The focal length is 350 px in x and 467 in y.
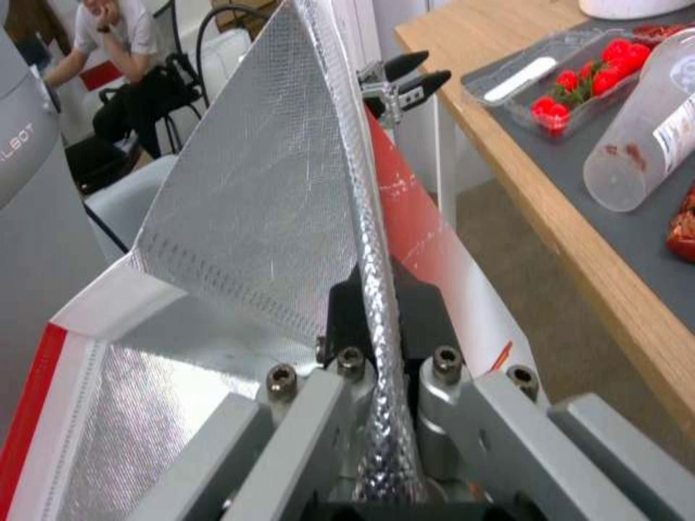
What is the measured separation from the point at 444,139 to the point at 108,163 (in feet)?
4.82

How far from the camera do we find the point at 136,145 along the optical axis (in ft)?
5.46

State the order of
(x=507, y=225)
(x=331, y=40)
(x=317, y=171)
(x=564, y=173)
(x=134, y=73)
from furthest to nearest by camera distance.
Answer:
(x=134, y=73)
(x=507, y=225)
(x=564, y=173)
(x=317, y=171)
(x=331, y=40)

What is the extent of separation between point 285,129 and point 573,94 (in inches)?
16.86

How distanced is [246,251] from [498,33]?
26.03 inches

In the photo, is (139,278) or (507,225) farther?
(507,225)

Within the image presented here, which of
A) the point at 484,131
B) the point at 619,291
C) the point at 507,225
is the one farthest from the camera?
the point at 507,225

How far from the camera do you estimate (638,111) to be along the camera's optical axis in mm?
318

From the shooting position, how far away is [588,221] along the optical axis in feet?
1.12

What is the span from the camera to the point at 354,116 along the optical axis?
121 millimetres

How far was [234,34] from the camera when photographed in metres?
2.62

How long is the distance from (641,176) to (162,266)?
15.20 inches

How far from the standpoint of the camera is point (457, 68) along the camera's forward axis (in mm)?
627

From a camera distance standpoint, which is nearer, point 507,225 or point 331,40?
point 331,40

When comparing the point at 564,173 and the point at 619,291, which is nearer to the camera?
the point at 619,291

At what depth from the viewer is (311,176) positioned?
7.44 inches

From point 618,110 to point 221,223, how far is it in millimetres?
476

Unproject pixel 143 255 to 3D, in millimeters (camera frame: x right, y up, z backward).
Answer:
(-126, 4, -213)

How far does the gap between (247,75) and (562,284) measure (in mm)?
1264

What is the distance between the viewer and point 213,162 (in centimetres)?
19.1

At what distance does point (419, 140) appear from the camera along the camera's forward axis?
61.10 inches

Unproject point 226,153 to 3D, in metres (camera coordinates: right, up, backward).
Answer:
(-0.067, 0.045, -0.188)

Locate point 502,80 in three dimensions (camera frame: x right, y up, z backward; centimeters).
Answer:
(24.1, 21.7, -54.9)
